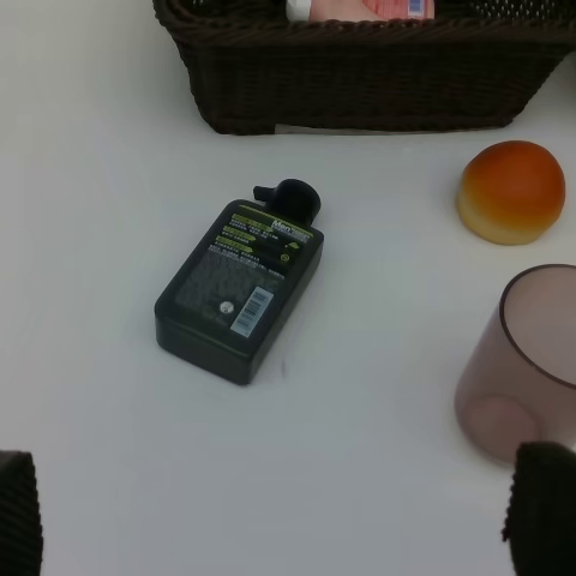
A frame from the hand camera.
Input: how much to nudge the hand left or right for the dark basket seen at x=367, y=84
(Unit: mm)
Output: Close to 76 millimetres right.
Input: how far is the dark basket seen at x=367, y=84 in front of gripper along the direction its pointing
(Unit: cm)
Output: 40.6 centimetres forward.
